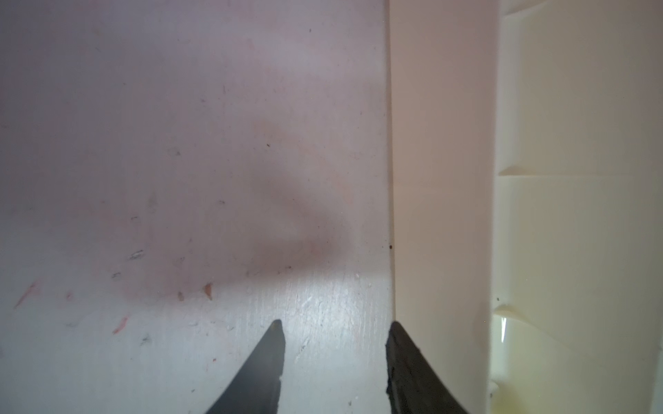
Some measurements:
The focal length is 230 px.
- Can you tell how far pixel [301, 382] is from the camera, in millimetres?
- 130mm.
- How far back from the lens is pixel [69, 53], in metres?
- 0.092m.
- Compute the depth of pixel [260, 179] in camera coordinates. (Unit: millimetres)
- 113mm.
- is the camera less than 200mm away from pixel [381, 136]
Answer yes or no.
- Yes.
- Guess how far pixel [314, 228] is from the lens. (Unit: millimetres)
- 122mm.
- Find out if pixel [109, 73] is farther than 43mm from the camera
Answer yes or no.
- Yes.
